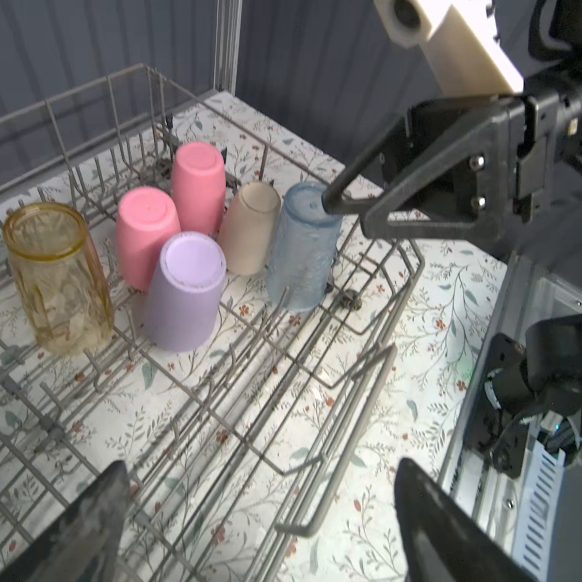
Prompt: Excluding the object nearer the left edge of the view, which one remains, the lilac cup seen at (188, 283) or the blue tumbler?
Response: the blue tumbler

Prompt: On a round trip from its current spot to the blue tumbler and back, does the gripper's return leg head left in the camera view?
Response: yes

